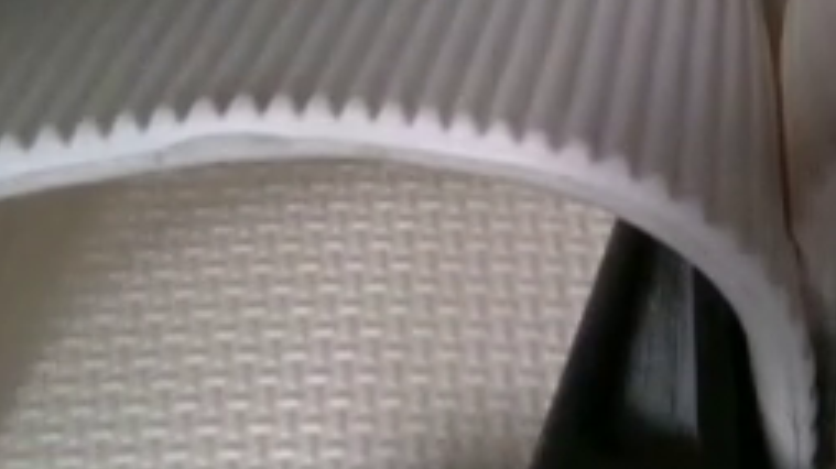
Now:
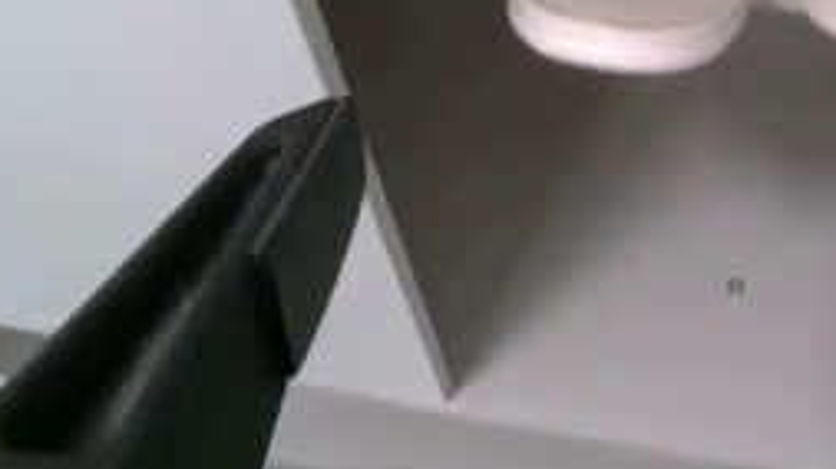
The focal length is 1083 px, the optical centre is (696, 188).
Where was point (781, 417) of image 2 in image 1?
out of view
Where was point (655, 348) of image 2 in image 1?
out of view
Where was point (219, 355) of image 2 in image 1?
on the gripper
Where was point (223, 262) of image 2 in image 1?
on the gripper
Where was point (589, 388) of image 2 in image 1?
out of view
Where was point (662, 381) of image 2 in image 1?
out of view
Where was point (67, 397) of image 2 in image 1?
on the gripper
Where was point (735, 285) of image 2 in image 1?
out of view
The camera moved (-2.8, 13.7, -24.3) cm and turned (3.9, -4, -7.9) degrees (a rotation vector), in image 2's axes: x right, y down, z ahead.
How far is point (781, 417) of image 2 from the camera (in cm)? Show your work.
Match in image 1: out of view, so can't triangulate
Depth by eye ≈ 45.0 cm
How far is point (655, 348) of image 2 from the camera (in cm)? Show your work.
Match in image 1: out of view, so can't triangulate
Depth by eye ≈ 46.7 cm
